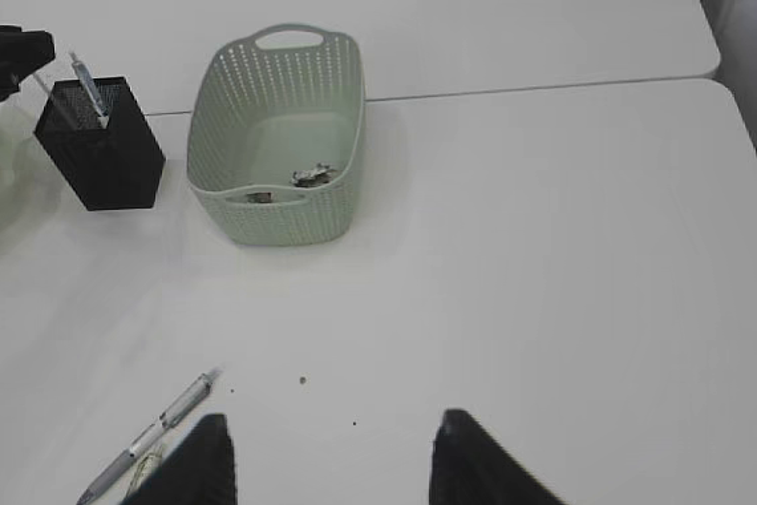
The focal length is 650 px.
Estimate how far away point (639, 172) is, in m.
0.610
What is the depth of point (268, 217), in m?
0.568
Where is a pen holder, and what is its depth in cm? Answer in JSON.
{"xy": [112, 165], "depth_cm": 62.1}
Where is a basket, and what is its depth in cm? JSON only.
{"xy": [280, 112], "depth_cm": 71.4}
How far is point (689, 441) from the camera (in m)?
0.473
